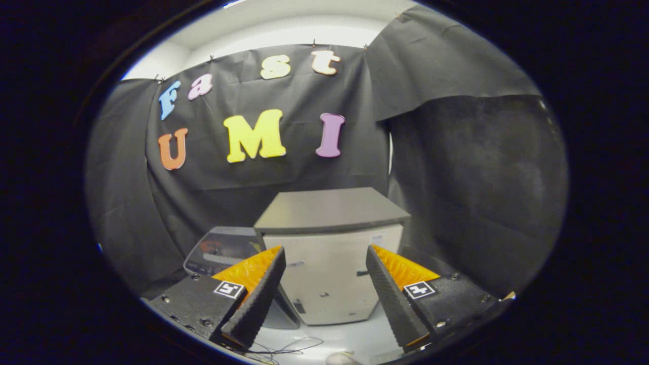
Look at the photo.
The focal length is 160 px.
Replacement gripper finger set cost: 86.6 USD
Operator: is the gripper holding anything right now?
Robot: No, there's nothing between the jaws.
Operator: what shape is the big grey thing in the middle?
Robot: boxy, like a cuboid
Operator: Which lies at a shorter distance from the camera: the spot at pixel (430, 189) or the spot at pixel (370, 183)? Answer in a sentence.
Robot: It's the spot at pixel (430, 189).
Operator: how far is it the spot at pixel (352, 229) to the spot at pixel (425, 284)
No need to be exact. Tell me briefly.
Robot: Straight line: 29 cm.
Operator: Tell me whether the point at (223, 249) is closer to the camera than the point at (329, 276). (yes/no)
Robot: no
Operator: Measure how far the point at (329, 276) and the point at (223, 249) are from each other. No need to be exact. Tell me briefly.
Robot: 52 cm
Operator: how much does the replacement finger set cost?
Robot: The replacement finger set costs 86.6 USD.
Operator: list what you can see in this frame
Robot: I can see colored letters on a black curtain, a grey box-like cabinet, a dark object beside it, some thin cables and two gripper fingers with orange parts.
